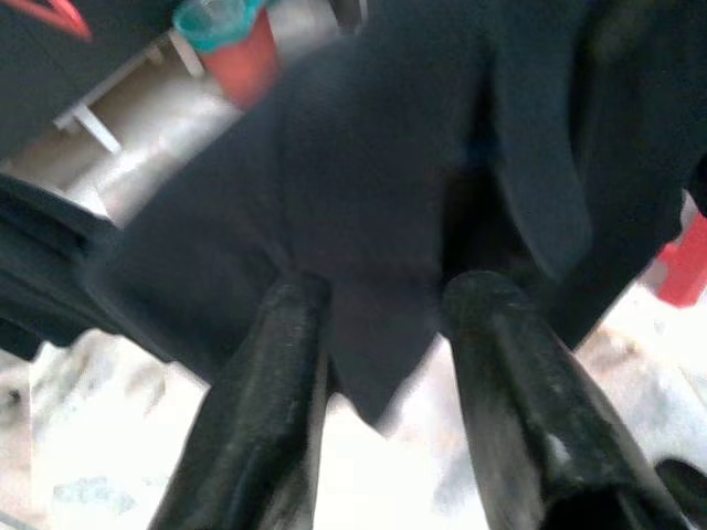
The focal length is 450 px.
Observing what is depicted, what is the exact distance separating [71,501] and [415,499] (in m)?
0.653

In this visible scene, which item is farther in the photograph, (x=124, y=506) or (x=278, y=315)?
(x=124, y=506)

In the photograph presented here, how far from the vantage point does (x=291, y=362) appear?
63 millimetres

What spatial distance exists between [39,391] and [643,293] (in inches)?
50.50

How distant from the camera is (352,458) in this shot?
0.789 metres

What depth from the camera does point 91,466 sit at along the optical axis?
0.873m

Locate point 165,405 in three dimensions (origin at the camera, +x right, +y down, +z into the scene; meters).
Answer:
(-0.396, 0.291, 0.908)

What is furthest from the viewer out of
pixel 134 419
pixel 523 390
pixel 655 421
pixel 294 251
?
pixel 134 419

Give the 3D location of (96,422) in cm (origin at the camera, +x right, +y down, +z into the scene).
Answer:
(-54.4, 32.9, 91.9)

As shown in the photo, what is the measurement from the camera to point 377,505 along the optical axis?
749 mm

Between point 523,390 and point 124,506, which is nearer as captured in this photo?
point 523,390

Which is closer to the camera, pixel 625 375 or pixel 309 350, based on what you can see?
pixel 309 350

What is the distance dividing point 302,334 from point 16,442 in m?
1.175

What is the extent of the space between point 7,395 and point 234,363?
1.208m

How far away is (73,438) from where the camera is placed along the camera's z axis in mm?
909

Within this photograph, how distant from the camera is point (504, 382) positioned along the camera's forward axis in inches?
2.54

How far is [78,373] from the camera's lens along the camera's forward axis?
3.239 ft

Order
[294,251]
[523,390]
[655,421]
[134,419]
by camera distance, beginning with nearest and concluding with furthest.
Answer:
1. [523,390]
2. [294,251]
3. [655,421]
4. [134,419]

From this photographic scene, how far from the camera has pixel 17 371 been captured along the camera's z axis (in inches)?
40.22

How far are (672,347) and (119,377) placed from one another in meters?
1.094

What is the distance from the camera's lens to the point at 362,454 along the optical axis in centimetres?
79.0

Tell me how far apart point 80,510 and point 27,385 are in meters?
0.334

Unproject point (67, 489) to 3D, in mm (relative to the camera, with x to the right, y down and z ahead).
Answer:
(-562, 437, 857)
